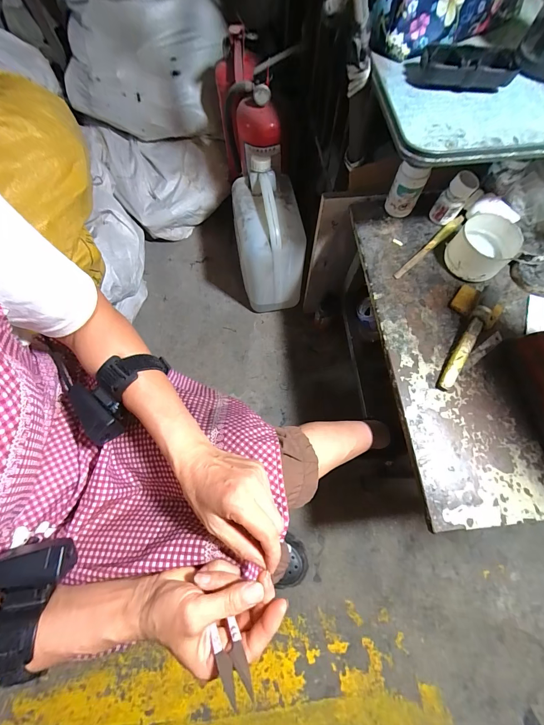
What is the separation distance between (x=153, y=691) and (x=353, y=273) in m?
0.99

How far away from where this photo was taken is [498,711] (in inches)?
24.72

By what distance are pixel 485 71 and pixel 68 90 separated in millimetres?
1012

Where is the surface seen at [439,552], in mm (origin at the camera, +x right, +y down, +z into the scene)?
(391, 442, 725)

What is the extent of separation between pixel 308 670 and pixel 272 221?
95.6 cm

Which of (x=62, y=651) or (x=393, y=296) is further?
(x=393, y=296)

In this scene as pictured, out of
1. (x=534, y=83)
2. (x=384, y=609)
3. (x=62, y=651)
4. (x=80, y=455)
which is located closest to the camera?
(x=62, y=651)

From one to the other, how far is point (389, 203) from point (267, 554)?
1.863ft

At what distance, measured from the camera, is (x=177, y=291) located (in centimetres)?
97.6

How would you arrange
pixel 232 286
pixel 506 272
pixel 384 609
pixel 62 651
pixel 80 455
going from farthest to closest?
pixel 232 286, pixel 384 609, pixel 506 272, pixel 80 455, pixel 62 651

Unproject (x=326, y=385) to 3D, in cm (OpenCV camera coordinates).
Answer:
(15.5, 6.4, 88.4)

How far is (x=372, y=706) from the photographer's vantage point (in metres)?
0.63

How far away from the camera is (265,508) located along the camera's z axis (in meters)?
0.27

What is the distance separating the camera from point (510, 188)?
52.2cm

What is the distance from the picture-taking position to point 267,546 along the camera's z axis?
0.26 meters

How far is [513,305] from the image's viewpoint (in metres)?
0.51

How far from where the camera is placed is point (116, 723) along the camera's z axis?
25.05 inches

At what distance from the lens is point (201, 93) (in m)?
0.86

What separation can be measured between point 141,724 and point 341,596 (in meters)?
0.48

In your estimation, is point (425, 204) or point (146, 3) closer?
point (425, 204)

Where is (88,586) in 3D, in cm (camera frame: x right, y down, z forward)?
(-17.3, 21.2, 29.5)

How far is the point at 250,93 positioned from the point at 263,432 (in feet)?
2.38

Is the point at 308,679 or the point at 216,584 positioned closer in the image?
the point at 216,584
